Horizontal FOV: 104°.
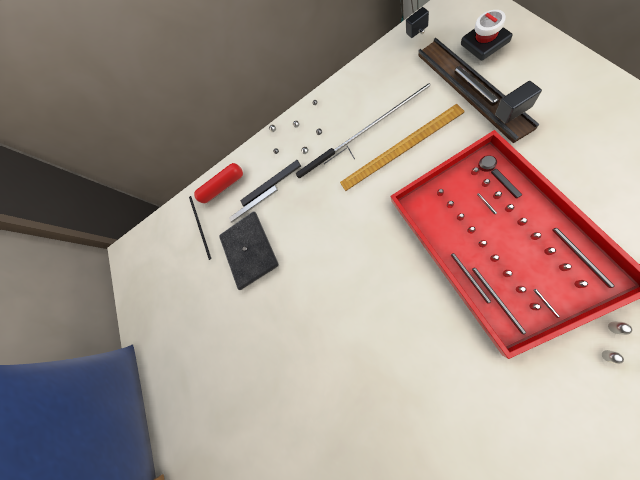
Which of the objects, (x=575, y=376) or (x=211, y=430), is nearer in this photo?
(x=575, y=376)

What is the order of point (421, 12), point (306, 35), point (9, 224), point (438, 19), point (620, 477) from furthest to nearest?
point (306, 35) → point (9, 224) → point (438, 19) → point (421, 12) → point (620, 477)

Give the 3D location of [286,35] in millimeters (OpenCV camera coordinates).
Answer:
(-234, -1431, 1765)

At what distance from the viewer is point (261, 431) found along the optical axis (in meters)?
0.932

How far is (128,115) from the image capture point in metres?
1.741

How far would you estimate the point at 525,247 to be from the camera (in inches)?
30.43

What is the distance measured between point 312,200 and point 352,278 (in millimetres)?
380

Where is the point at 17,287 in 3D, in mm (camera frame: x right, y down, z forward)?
(-1504, 236, 1254)

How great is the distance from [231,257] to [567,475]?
125.6cm

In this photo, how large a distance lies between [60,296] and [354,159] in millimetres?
1733

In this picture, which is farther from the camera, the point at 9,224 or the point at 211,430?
the point at 9,224

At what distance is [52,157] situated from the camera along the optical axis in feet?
5.731

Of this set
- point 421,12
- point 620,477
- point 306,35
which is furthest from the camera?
point 306,35

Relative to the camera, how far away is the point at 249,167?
126.5 centimetres

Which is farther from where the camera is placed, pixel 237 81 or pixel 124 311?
pixel 237 81

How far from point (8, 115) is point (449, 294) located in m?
2.494

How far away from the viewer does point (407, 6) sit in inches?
63.50

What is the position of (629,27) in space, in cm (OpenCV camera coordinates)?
(157.7, -108.3, 128.6)

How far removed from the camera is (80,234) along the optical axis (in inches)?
63.17

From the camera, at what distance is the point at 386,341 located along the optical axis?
85.9 centimetres

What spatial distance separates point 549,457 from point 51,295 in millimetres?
2175

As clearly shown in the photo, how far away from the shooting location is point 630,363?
64.9 centimetres

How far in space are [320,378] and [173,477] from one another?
75.0cm
